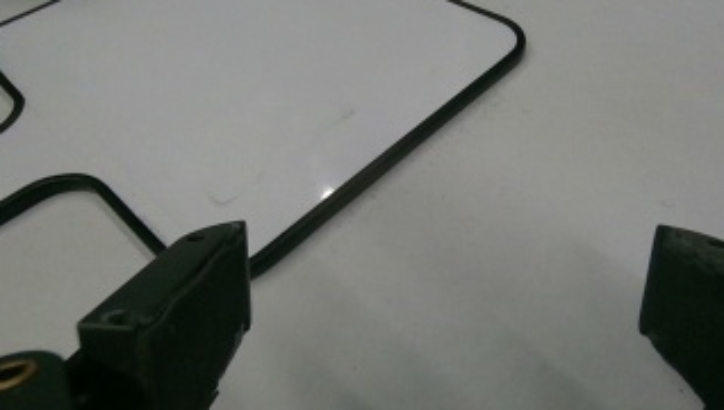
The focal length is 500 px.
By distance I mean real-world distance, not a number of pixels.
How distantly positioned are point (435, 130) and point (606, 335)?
86mm

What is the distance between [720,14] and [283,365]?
0.22m

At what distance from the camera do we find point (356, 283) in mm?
138

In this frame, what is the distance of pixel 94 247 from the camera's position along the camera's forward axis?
0.16m

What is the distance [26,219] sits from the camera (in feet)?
0.55

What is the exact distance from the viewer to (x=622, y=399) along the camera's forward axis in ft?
0.36

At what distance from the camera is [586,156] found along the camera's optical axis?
0.16 metres

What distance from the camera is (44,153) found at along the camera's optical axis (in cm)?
18.4

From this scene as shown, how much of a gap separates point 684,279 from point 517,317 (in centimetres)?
5.1

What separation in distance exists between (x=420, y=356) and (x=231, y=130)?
0.346ft

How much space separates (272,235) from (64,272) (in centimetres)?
6.3

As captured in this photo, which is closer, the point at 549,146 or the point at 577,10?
the point at 549,146

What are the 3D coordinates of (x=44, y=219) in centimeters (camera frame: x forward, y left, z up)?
(16.7, 10.3, -0.5)

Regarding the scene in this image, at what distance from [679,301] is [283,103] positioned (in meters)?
0.14

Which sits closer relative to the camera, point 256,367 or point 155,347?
point 155,347

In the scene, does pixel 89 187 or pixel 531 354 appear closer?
pixel 531 354

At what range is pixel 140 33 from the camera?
0.756 ft

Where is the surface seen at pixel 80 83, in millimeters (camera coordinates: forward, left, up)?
(210, 115, 50)

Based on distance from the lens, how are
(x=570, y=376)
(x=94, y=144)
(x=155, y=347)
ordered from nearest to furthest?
(x=155, y=347)
(x=570, y=376)
(x=94, y=144)

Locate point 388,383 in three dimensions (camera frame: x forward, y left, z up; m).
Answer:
(0.119, -0.007, -0.043)

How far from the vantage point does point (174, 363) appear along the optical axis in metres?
0.07

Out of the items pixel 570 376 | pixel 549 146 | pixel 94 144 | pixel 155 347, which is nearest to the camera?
pixel 155 347

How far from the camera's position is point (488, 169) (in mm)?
158
